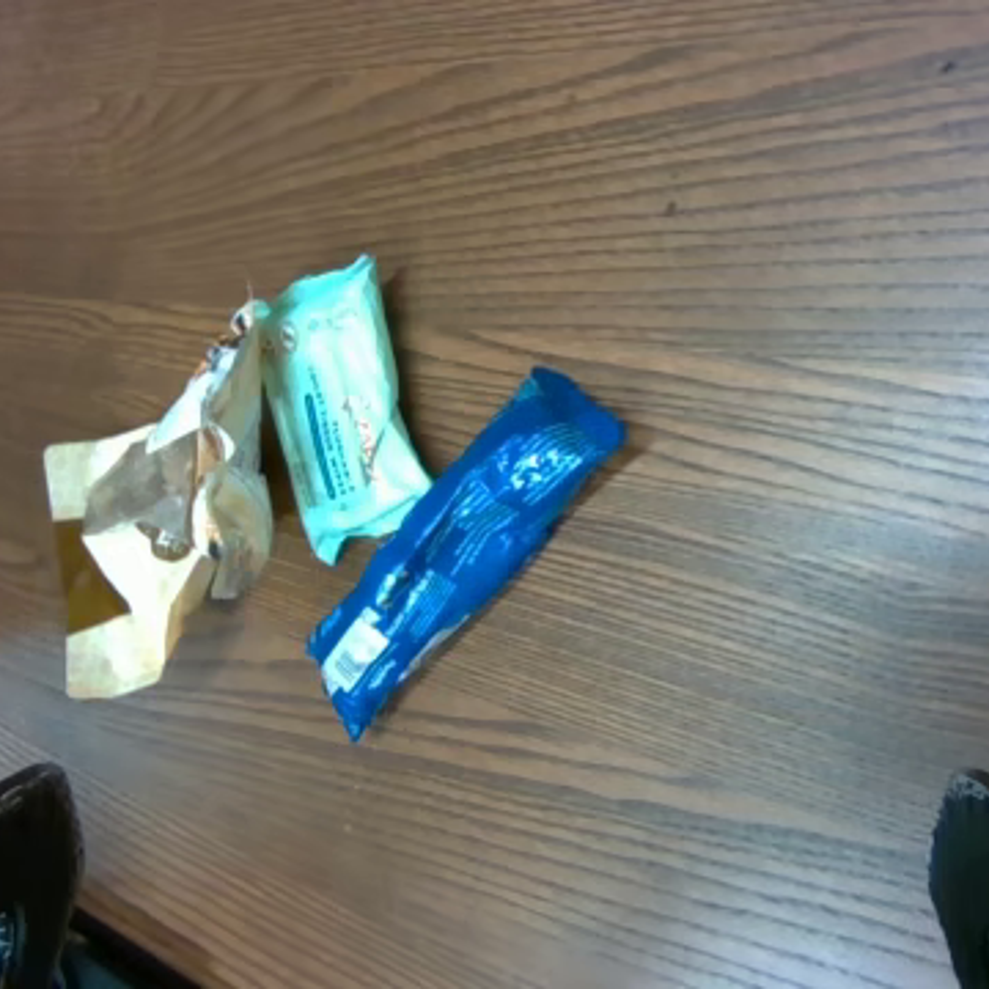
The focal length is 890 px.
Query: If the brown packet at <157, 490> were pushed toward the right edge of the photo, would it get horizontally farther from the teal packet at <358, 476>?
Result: no
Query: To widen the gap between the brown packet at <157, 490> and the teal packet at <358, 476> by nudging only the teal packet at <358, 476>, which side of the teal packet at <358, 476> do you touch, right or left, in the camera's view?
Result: left
